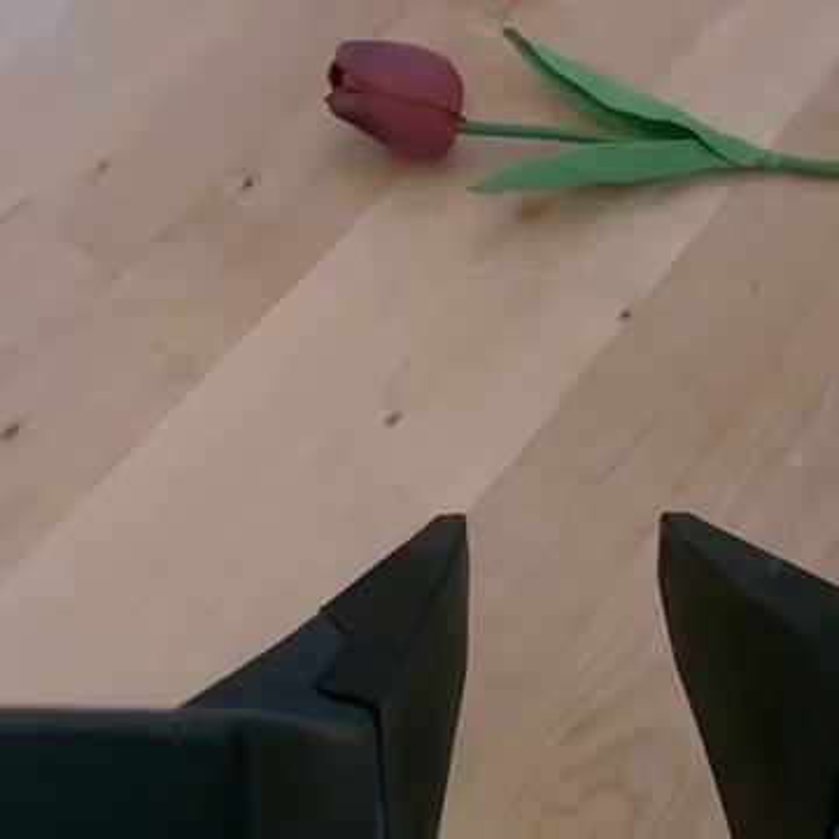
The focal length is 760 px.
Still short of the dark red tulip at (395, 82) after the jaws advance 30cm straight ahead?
No
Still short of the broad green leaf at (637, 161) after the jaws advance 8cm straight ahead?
Yes
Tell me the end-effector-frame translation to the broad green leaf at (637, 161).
4.1cm to the right, 5.3cm up and 18.8cm forward
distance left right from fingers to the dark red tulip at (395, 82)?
4.3cm to the left
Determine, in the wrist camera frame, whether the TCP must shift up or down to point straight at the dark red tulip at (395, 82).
Up
